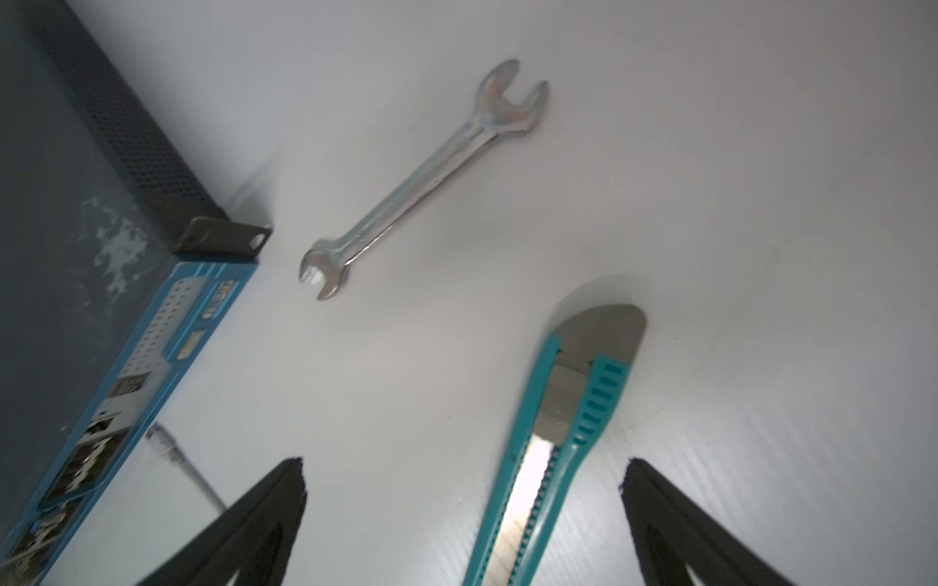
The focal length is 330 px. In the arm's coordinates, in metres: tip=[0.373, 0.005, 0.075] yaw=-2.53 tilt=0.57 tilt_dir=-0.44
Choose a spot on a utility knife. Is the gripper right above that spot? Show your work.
Utility knife: pixel (558, 430)
Where the gripper would land: (504, 410)
Error right in the image ≈ 0.025 m
Error up in the image ≈ -0.003 m
Image right, in the arm's axes = (cos(yaw), sin(yaw)) = (cos(-2.53), sin(-2.53)) = (-0.819, -0.574)
Image up, in the arm's axes = (-sin(yaw), cos(yaw)) = (0.574, -0.819)
Move = error right × image right + error up × image up = 0.025 × (-0.819, -0.574) + (-0.003) × (0.574, -0.819) = (-0.022, -0.012) m
Goal = tip + move = (0.373, 0.005) + (-0.022, -0.012) = (0.351, -0.007) m
Length of the move = √((-0.022)² + (-0.012)²) = 0.025 m
Lined up (within 0.02 m)? 0.025 ≥ 0.02, so no
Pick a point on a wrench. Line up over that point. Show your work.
Wrench: pixel (421, 177)
Where the gripper would land: (504, 410)
Error right in the image ≈ -0.041 m
Error up in the image ≈ 0.104 m
Image right, in the arm's axes = (cos(yaw), sin(yaw)) = (cos(-2.53), sin(-2.53)) = (-0.819, -0.574)
Image up, in the arm's axes = (-sin(yaw), cos(yaw)) = (0.574, -0.819)
Move = error right × image right + error up × image up = -0.041 × (-0.819, -0.574) + 0.104 × (0.574, -0.819) = (0.093, -0.062) m
Goal = tip + move = (0.373, 0.005) + (0.093, -0.062) = (0.466, -0.057) m
Length of the move = √(0.093² + (-0.062)²) = 0.112 m
Lined up before the move (within 0.02 m)? 0.112 ≥ 0.02, so no
